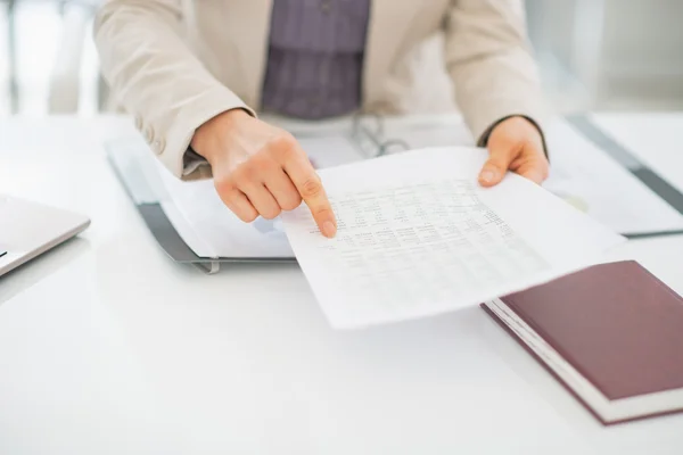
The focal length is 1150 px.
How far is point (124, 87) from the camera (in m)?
1.179
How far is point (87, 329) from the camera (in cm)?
96.9
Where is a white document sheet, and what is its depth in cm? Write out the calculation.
Position in the image: (436, 237)
Opposite edges: (293, 247), (620, 237)
Apparent size = √((620 - 293)² + (247 - 237)²) = 327 px
True size ≈ 28.4 cm
Depth = focal length · true size / apparent size = 1150 · 28.4 / 327 = 99.9 cm
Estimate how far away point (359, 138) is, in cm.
136.4
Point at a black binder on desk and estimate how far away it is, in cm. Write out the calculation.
Position in the image: (157, 211)
Opposite edges: (105, 145), (221, 263)
Apparent size = √((221 - 105)² + (263 - 145)²) = 165 px
True size ≈ 17.0 cm
Depth = focal length · true size / apparent size = 1150 · 17.0 / 165 = 118.5 cm
